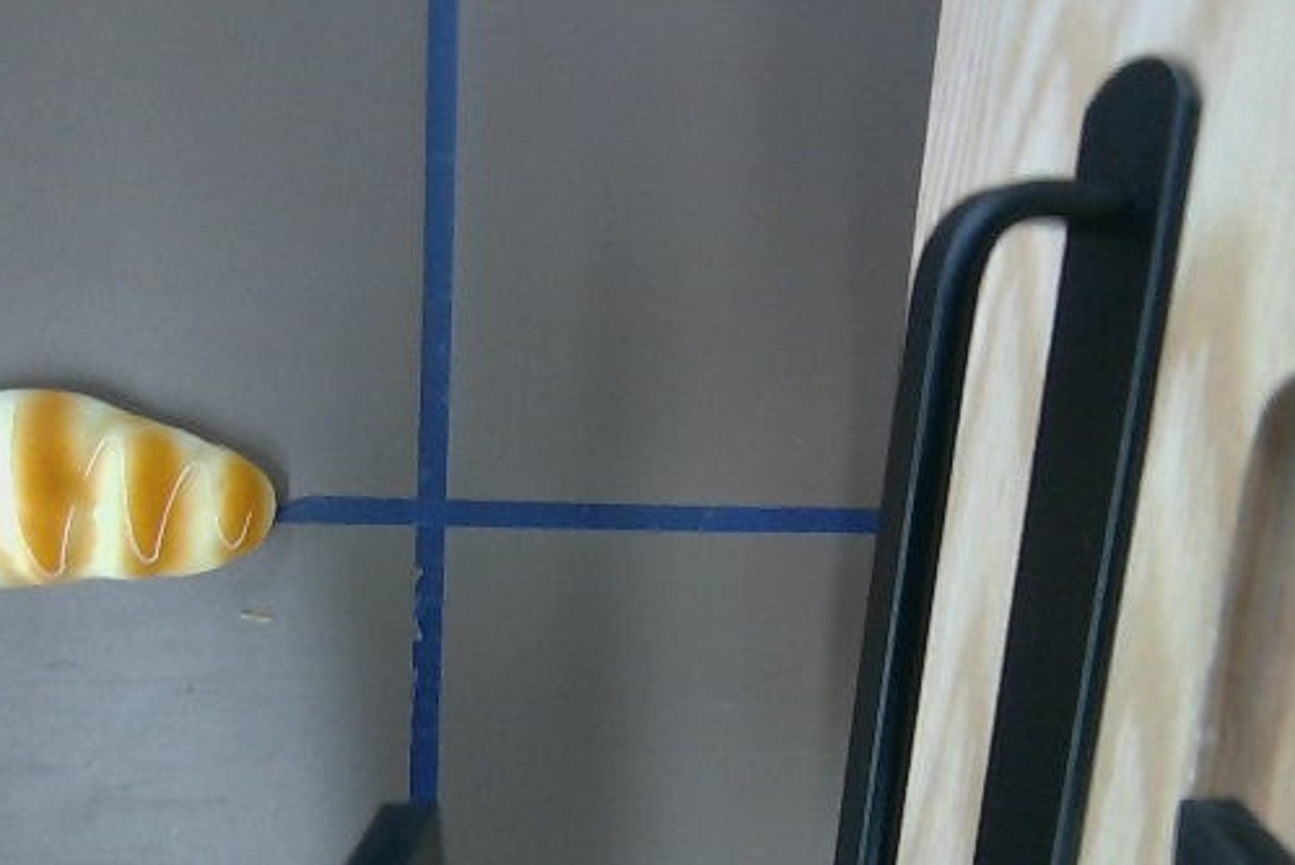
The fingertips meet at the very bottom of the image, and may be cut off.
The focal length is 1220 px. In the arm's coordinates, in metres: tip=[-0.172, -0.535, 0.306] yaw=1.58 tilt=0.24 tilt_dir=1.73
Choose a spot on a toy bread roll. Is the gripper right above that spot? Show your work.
Toy bread roll: at (9, 487)
Spot straight below the gripper: (591, 531)
Offset right in the picture ≈ -0.158 m
Offset up in the picture ≈ 0.026 m
Picture right, in the arm's axes = (cos(yaw), sin(yaw)) = (cos(1.58), sin(1.58)) = (-0.009, 1.000)
Picture up, in the arm's axes = (-sin(yaw), cos(yaw)) = (-1.000, -0.009)
Move = offset right × picture right + offset up × picture up = -0.158 × (-0.009, 1.000) + 0.026 × (-1.000, -0.009) = (-0.025, -0.158) m
Target = tip + move = (-0.172, -0.535) + (-0.025, -0.158) = (-0.197, -0.693) m
Length of the move = √((-0.025)² + (-0.158)²) = 0.160 m
Lined up (within 0.02 m)? 0.160 ≥ 0.02, so no
